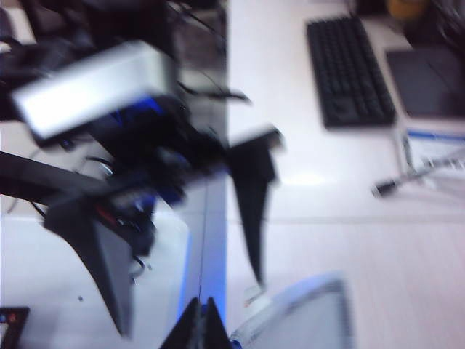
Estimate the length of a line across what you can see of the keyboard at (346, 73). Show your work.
Physical span ≈ 14.2 cm
Edge pixels: (316, 79), (379, 67)
Span in the image = √((379 − 316)² + (79 − 67)²) = 64 px
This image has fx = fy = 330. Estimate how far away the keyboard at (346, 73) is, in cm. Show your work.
Distance = focal length × physical span ÷ span in the image = 330 × 14.2 ÷ 64 = 73.2 cm
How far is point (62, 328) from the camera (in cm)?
46.4
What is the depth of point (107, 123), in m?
0.17
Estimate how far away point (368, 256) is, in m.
0.51
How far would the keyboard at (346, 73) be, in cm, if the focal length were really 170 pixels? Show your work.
Distance = focal length × physical span ÷ span in the image = 170 × 14.2 ÷ 64 = 37.7 cm
